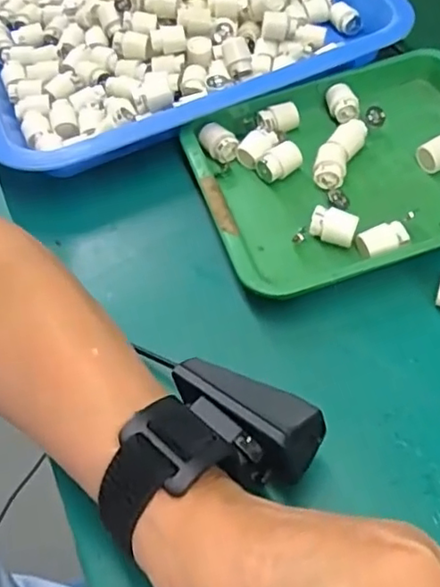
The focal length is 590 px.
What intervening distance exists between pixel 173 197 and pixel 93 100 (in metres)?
0.11

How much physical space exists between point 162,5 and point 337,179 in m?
0.22

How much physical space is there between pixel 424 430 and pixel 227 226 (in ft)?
0.50

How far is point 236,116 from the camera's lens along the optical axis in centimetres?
40.9

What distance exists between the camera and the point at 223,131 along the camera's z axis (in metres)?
0.40

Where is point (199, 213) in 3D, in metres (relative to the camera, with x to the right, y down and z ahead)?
(-0.014, -0.053, 0.387)

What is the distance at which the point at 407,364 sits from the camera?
0.32m

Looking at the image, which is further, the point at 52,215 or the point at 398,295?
the point at 52,215

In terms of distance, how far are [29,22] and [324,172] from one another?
31.9 centimetres

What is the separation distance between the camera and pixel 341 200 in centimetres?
37.8

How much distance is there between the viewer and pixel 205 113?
396mm

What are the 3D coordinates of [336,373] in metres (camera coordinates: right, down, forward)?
(0.062, 0.041, 0.322)

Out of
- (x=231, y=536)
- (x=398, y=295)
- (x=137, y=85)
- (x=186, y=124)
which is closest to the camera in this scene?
(x=231, y=536)

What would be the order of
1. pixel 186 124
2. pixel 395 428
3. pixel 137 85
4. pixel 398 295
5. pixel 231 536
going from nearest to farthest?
pixel 231 536 → pixel 395 428 → pixel 398 295 → pixel 186 124 → pixel 137 85

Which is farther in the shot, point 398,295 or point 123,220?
point 123,220

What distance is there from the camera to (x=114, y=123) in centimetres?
39.4

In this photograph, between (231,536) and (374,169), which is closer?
(231,536)

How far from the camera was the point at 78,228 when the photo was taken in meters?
0.40

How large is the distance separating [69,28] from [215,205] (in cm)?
24.9

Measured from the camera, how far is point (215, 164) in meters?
0.41

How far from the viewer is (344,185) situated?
1.279 ft

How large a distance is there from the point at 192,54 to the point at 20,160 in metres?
0.16

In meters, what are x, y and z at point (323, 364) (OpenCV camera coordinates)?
(0.056, 0.037, 0.326)
